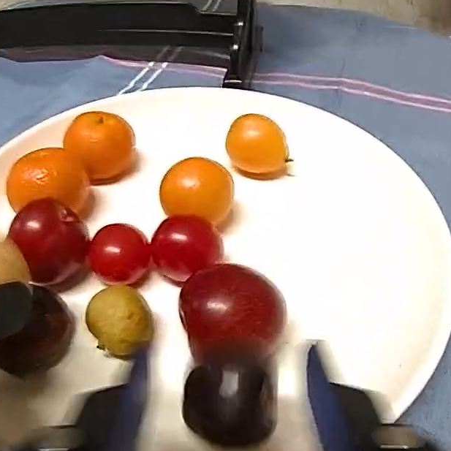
> The small dark purple fruit near 229,394 width? In meters, please.
0.032
> I need to know which is nearer the camera, the white plate near 355,245 or the small dark purple fruit near 229,394.
small dark purple fruit
> the orange fruit near 99,139 or the orange-yellow fruit near 47,172 nearer to camera
orange-yellow fruit
